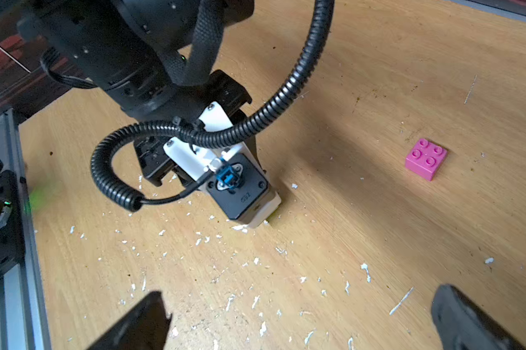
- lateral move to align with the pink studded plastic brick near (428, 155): Right by 14.4 cm.
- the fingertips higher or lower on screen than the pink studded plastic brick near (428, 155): Lower.
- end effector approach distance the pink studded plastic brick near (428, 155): 20.6 cm.
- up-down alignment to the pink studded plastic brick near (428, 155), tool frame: Down by 5.9 cm.
